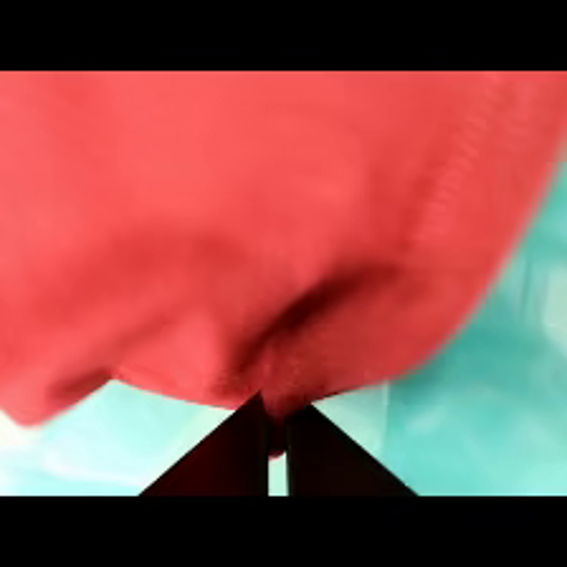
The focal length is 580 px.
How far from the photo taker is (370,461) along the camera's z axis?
0.386ft
